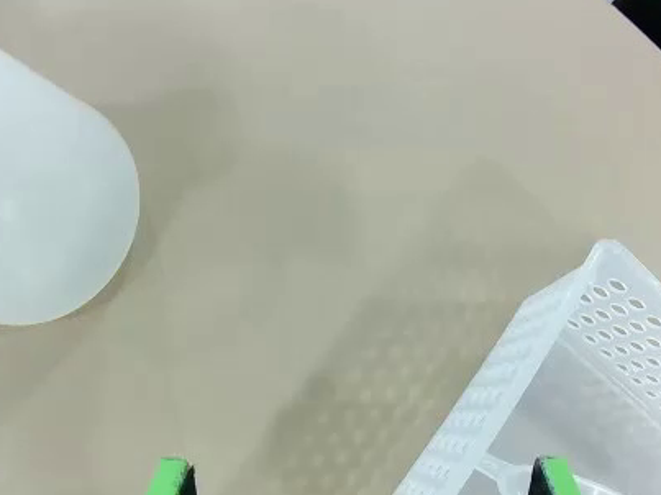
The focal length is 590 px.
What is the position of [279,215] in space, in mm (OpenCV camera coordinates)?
(-23, -15, 272)

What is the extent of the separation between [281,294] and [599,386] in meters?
0.167

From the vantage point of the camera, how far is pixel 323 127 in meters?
0.285

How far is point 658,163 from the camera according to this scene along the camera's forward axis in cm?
31.5

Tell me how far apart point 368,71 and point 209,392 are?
0.574 feet

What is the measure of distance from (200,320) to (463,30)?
20.8 cm

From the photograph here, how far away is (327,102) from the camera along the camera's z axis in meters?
0.289

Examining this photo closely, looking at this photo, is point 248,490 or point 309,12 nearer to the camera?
point 248,490

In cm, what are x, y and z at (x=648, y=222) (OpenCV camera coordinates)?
(17.9, -1.8, 30.4)

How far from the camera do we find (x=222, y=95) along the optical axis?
0.281 meters

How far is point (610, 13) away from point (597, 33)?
0.024 meters

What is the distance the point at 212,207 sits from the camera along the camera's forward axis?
268 millimetres

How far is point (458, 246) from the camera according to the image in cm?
28.2

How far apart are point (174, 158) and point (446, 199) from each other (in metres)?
0.131

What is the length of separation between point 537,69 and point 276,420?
0.234 metres

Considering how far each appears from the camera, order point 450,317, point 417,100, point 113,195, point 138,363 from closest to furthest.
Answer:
point 113,195, point 138,363, point 450,317, point 417,100

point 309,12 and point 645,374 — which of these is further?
point 309,12

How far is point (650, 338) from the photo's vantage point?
9.19 inches

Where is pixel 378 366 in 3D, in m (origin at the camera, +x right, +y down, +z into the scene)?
(0.021, 0.053, 0.263)

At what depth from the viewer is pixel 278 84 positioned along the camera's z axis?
28.7 centimetres

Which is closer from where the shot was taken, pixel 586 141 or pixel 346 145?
pixel 346 145

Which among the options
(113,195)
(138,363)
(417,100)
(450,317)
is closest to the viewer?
(113,195)

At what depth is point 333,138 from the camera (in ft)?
0.934
